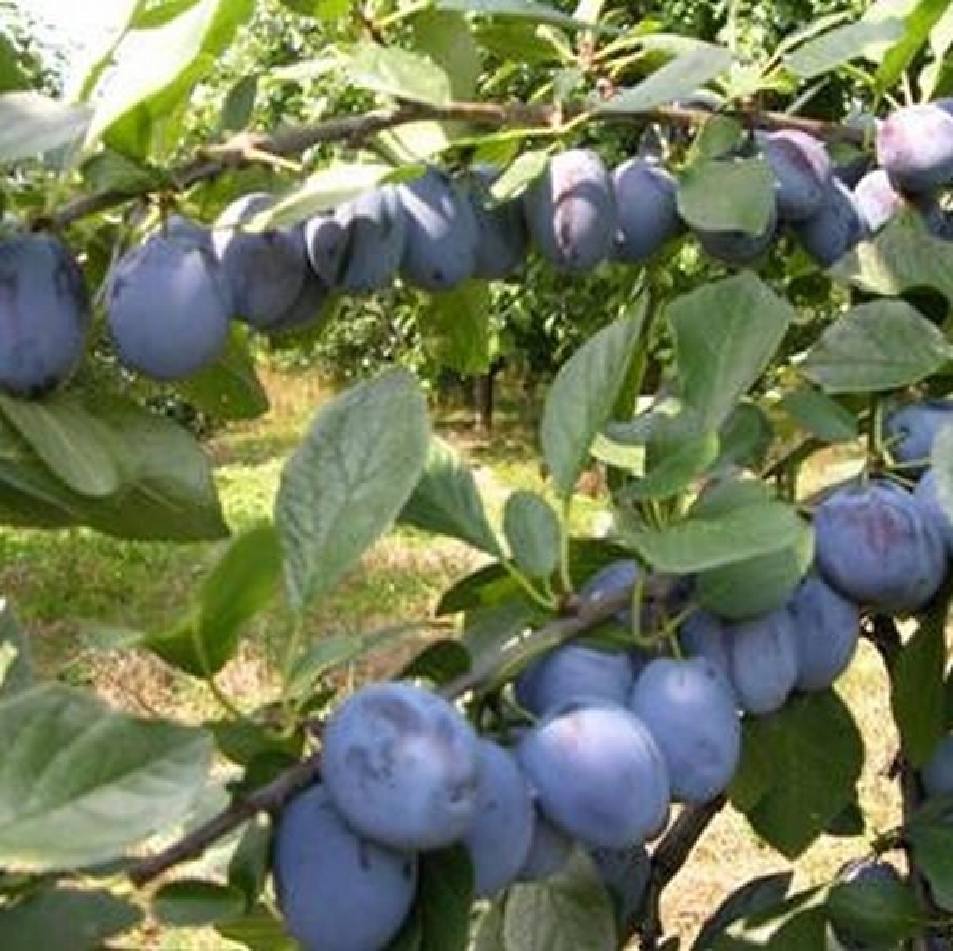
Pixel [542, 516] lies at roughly 66.5 cm from the camera.
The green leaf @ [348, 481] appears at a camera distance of 63.3 cm.
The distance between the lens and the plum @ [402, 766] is 57.9 cm.
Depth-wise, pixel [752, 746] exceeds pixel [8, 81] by 14.6 cm.
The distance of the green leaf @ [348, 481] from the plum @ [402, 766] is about 8.5 cm.
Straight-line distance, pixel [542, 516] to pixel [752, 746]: 21.4 cm.
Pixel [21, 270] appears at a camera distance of 66.8 cm.
